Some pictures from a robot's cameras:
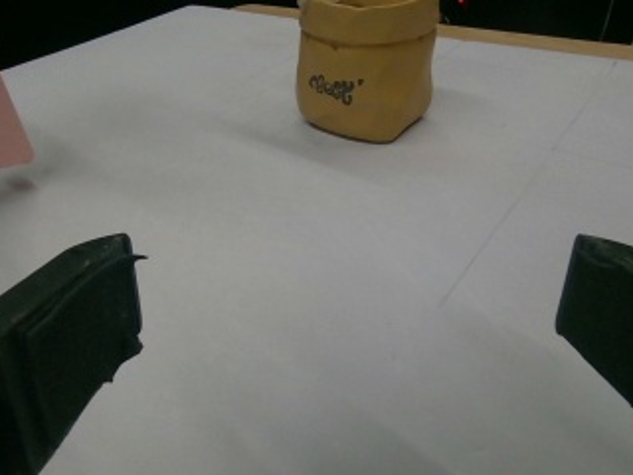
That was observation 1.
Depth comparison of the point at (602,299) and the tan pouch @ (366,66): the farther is the tan pouch @ (366,66).
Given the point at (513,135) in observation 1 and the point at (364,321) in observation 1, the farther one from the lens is the point at (513,135) in observation 1.
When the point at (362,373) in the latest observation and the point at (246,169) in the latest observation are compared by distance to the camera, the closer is the point at (362,373) in the latest observation.
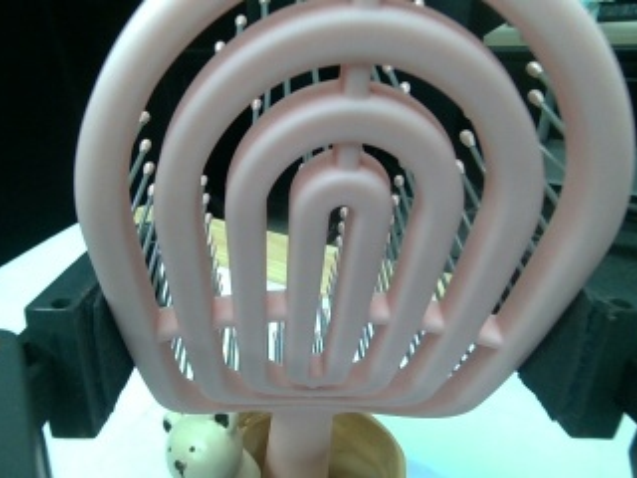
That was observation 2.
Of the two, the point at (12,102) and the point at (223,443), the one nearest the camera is the point at (223,443).
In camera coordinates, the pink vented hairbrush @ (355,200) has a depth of 6.3 centimeters.
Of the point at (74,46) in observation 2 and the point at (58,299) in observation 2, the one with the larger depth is the point at (74,46) in observation 2.
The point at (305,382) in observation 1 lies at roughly 14.5 centimeters from the camera.
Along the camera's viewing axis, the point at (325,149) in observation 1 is 26.1 centimeters out.
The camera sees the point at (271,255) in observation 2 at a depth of 42.8 centimeters.
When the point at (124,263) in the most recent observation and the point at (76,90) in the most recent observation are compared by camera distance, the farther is the point at (76,90) in the most recent observation.
